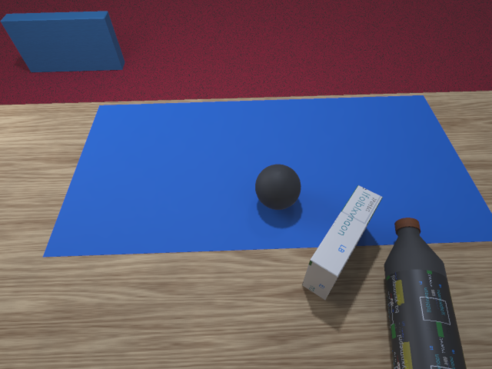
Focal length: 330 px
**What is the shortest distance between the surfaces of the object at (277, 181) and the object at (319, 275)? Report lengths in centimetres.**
7 cm

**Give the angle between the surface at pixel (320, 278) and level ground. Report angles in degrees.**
90 degrees

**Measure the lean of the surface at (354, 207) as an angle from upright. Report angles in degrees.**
90 degrees

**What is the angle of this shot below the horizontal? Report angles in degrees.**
52 degrees

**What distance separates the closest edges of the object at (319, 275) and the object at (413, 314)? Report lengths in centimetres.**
3 cm

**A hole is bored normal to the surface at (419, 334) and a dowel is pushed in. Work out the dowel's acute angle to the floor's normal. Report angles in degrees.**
31 degrees

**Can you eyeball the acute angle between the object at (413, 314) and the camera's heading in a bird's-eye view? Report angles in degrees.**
10 degrees

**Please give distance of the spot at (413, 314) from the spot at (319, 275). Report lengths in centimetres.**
10 cm

